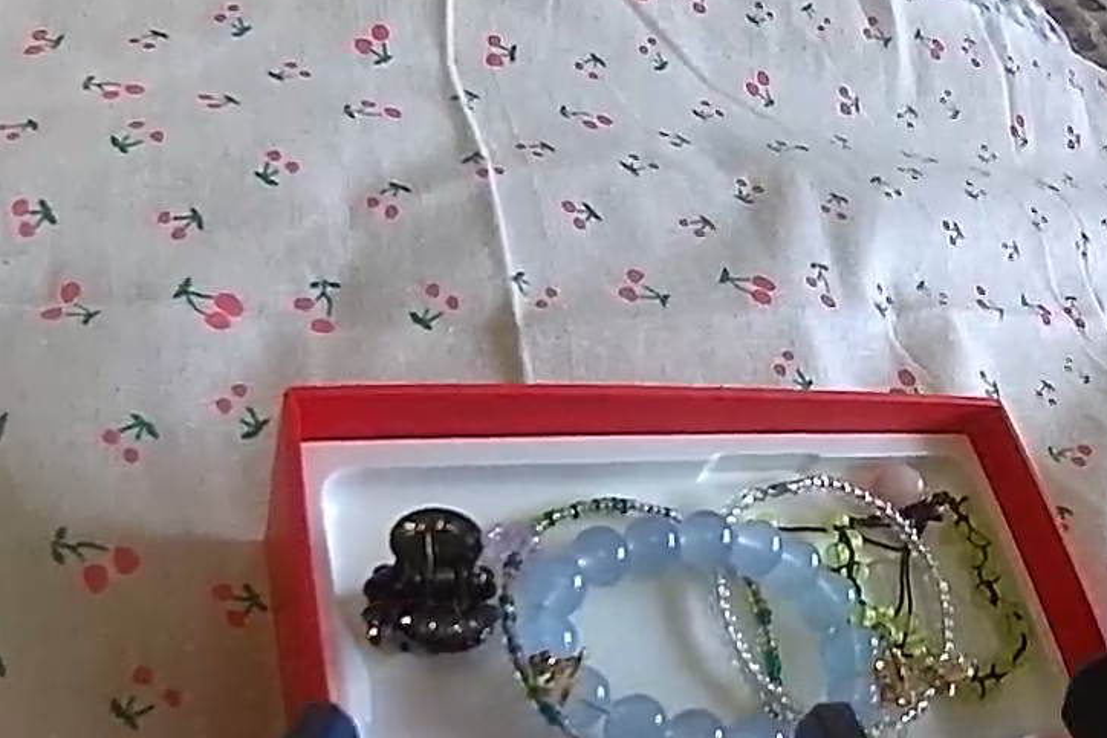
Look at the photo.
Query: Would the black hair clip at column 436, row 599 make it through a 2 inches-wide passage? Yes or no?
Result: yes
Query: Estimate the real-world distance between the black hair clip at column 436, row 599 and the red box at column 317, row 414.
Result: 1.6 inches
